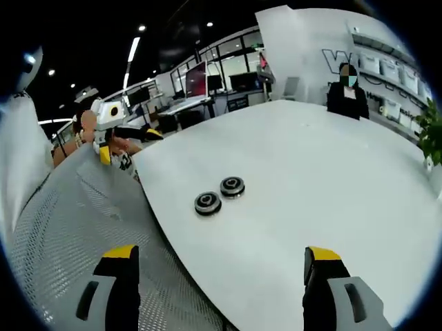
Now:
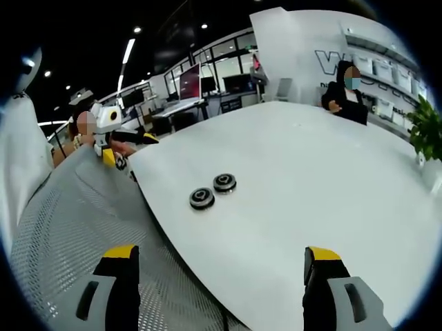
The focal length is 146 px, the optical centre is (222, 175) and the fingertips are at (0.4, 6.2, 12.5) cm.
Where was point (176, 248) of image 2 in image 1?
[177, 254]
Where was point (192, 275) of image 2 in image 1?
[192, 281]
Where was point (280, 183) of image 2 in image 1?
[288, 186]
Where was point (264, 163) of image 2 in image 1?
[272, 164]
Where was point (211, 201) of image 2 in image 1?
[218, 206]
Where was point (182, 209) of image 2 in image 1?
[187, 213]
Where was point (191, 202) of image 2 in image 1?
[196, 207]
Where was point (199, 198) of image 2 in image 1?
[205, 204]
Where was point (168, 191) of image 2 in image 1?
[173, 192]
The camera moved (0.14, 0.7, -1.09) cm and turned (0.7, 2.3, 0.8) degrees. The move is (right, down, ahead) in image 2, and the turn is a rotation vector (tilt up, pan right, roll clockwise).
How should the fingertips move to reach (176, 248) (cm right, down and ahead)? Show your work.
Same point in image 1: (177, 254)
Lens distortion: noticeable, but triangulation still works here
Without the rotation = (177, 254) rotated by (-0.7, -2.3, -0.8) degrees = (171, 258)
Parallax in y = 258 - 248 = 10 px
Pixels from centre = 258 - 175 = 83 px
Depth = (focal length · move down - pixels from centre · move ahead) / parallax = (146 · 0.7 - 83 · (-1.09)) / 10 = (102.2 - (-90.47)) / 10 = 192.67 / 10 = 19.3 cm
Right of the camera ≈ -7.0 cm
Down from the camera ≈ 11.1 cm
From the fingertips = (right, down, depth) - fingertips = (-7.0, 11.1, 19.3) - (0.4, 6.2, 12.5) = (-7.4, 4.9, 6.8) cm
Between the fingers? no
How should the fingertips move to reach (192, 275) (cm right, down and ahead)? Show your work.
Same point in image 1: (192, 281)
Lens distortion: too large to triangulate
Estimated depth ≈ 15.5 cm
Right of the camera ≈ -4.0 cm
Down from the camera ≈ 13.0 cm
From the fingertips = (right, down, depth) - fingertips = (-4.0, 13.0, 15.5) - (0.4, 6.2, 12.5) = (-4.4, 6.8, 3.0) cm
Between the fingers? no
